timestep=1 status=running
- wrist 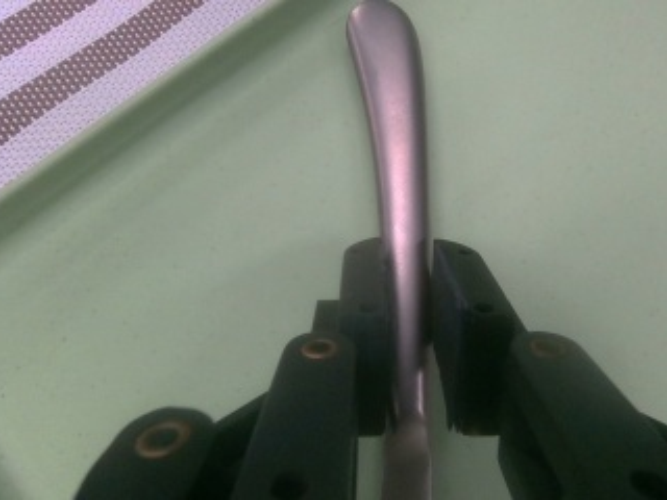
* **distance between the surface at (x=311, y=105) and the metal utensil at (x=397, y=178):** 1.6 inches.
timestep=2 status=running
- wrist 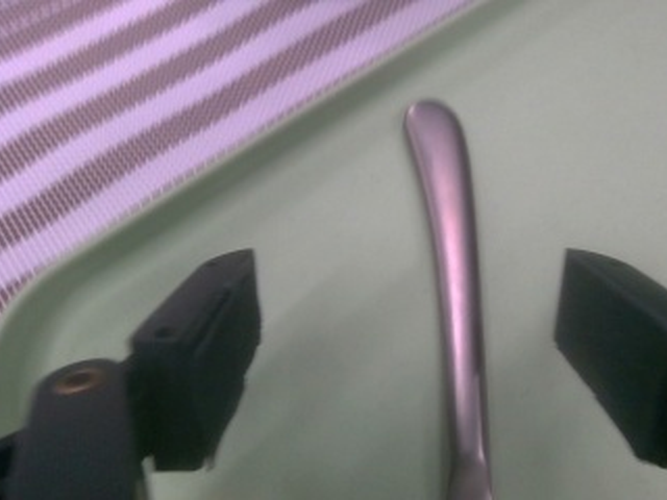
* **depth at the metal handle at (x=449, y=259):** 5.2 inches.
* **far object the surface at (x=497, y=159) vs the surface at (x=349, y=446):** The surface at (x=497, y=159).
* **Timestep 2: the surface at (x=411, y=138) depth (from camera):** 5.8 inches.
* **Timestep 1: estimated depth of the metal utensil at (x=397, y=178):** 4.0 inches.
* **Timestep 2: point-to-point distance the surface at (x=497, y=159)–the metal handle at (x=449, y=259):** 1.5 inches.
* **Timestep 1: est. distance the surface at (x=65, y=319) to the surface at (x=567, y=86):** 5.9 inches.
